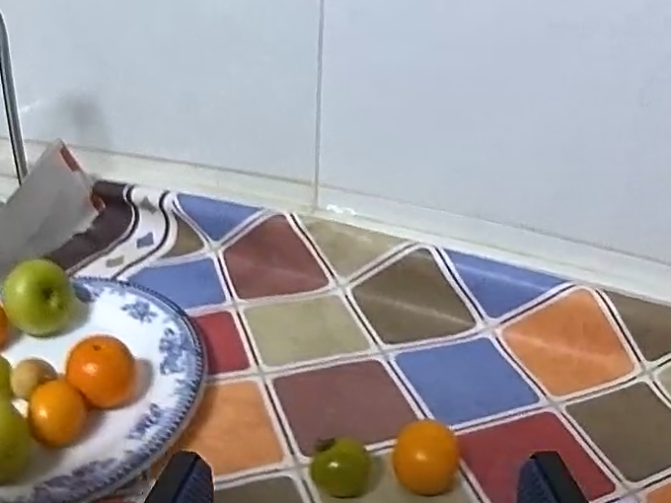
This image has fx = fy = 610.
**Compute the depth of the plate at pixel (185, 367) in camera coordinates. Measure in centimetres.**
33.6

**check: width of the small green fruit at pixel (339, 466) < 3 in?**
yes

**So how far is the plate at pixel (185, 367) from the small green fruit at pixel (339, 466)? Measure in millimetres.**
117

